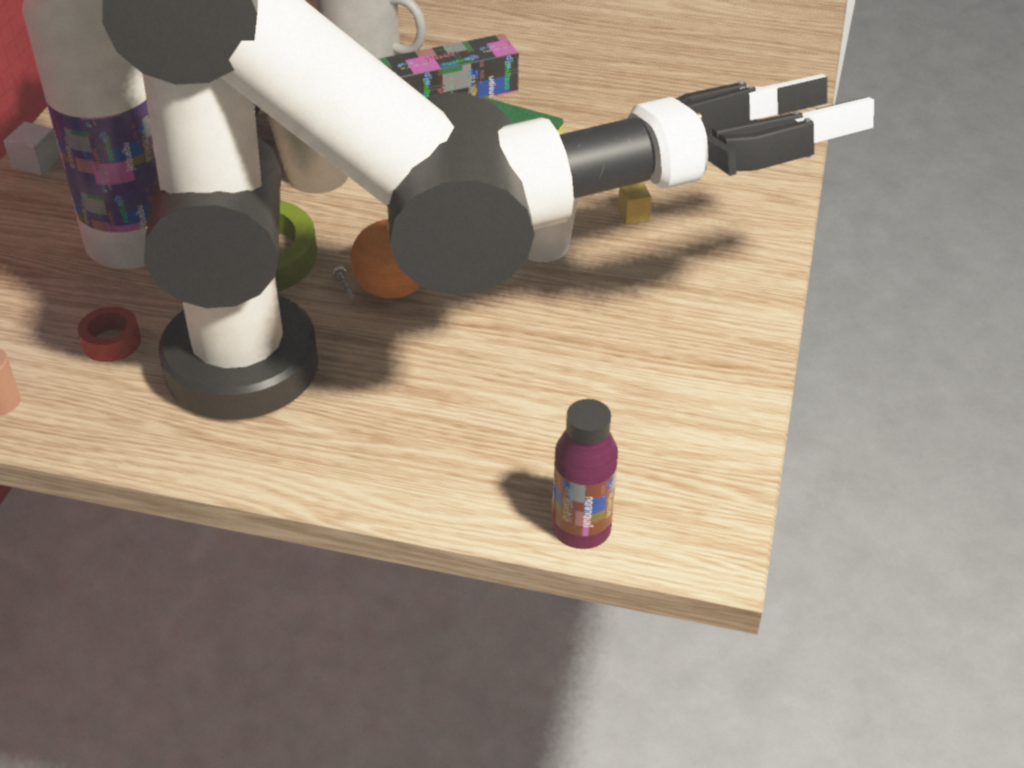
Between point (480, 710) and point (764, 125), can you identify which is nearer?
point (764, 125)

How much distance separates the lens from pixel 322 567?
6.339 ft

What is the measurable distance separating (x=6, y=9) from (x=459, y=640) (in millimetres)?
1015

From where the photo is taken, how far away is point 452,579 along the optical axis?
6.295ft

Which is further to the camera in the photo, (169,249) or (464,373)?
(464,373)

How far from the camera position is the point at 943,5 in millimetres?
3065

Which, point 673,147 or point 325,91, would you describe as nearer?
point 325,91

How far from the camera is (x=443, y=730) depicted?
1.748 meters

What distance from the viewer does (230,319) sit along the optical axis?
3.421 ft

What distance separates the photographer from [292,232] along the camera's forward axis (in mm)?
1237

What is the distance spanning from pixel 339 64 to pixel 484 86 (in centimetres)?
53.8

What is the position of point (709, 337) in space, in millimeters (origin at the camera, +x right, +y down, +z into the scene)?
(164, -39, 1157)

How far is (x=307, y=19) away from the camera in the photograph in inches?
34.68

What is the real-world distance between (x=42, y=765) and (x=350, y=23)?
979 mm

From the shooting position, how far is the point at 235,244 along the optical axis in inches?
38.40

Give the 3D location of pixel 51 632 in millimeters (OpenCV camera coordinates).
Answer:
(-612, 330, 1851)

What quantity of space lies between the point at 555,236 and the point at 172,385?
350mm
